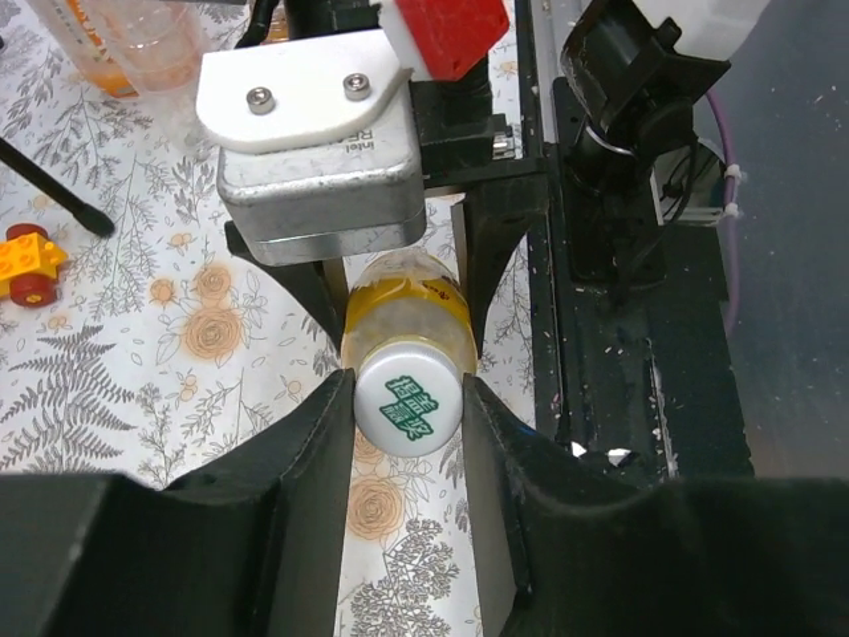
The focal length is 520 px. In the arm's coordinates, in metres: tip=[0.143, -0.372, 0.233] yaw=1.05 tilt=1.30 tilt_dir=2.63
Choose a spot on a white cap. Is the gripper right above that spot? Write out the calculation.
White cap: pixel (407, 394)
Going straight down, the gripper lands at: (409, 386)
Error right in the image ≈ 0.000 m
Error up in the image ≈ -0.007 m
Image right, in the arm's axes = (cos(yaw), sin(yaw)) = (cos(1.05), sin(1.05)) = (0.498, 0.867)
Image up, in the arm's axes = (-sin(yaw), cos(yaw)) = (-0.867, 0.498)
Move = error right * image right + error up * image up = 0.000 * (0.498, 0.867) + (-0.007) * (-0.867, 0.498) = (0.006, -0.003) m
Goal = tip + move = (0.143, -0.372) + (0.006, -0.003) = (0.149, -0.375) m
Length of the move = sqrt(0.006^2 + (-0.003)^2) = 0.007 m
Lined up (within 0.02 m)? 0.007 < 0.02, so yes
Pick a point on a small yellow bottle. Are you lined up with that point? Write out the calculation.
Small yellow bottle: pixel (407, 341)
Going straight down, the gripper lands at: (409, 386)
Error right in the image ≈ 0.000 m
Error up in the image ≈ 0.007 m
Image right, in the arm's axes = (cos(yaw), sin(yaw)) = (cos(1.05), sin(1.05)) = (0.498, 0.867)
Image up, in the arm's axes = (-sin(yaw), cos(yaw)) = (-0.867, 0.498)
Move = error right * image right + error up * image up = 0.000 * (0.498, 0.867) + 0.007 * (-0.867, 0.498) = (-0.006, 0.003) m
Goal = tip + move = (0.143, -0.372) + (-0.006, 0.003) = (0.137, -0.369) m
Length of the move = sqrt((-0.006)^2 + 0.003^2) = 0.007 m
Lined up (within 0.02 m)? 0.007 < 0.02, so yes
